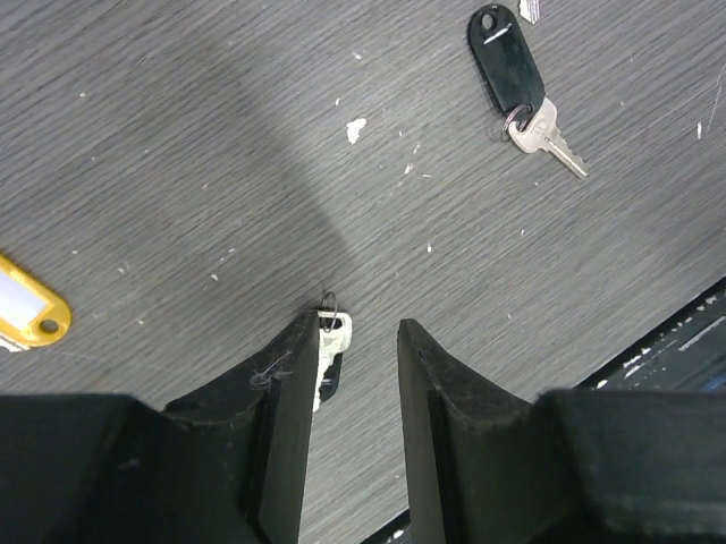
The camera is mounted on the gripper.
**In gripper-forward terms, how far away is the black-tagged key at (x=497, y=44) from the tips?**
4.2 inches

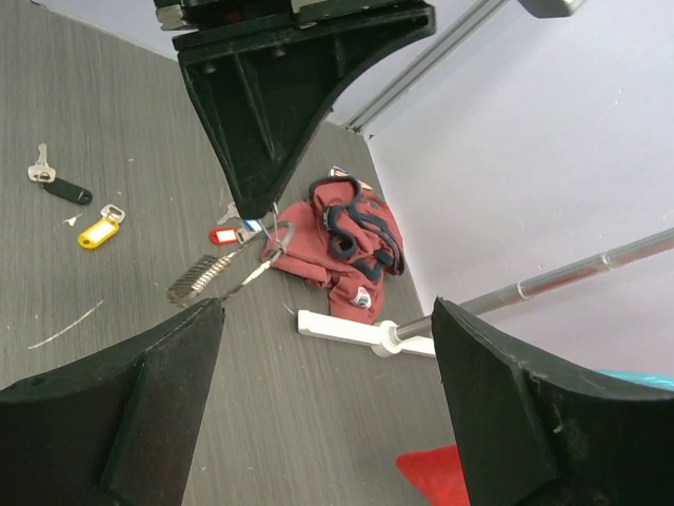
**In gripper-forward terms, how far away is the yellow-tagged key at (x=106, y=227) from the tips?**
9.5 inches

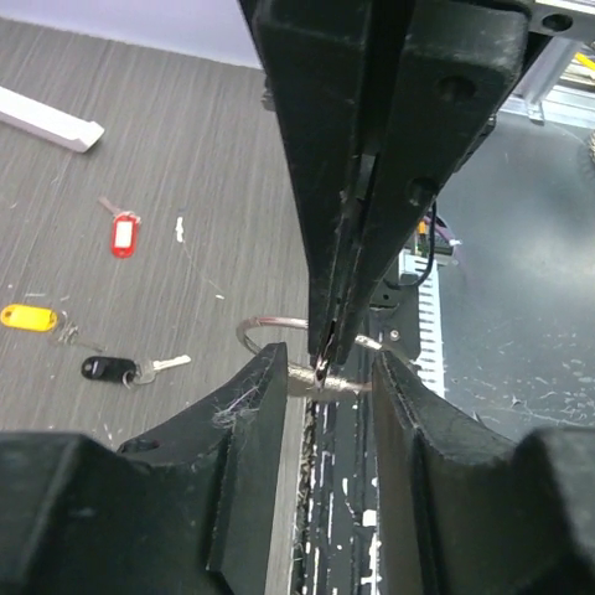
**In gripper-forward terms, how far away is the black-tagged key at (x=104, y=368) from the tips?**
5.7 inches

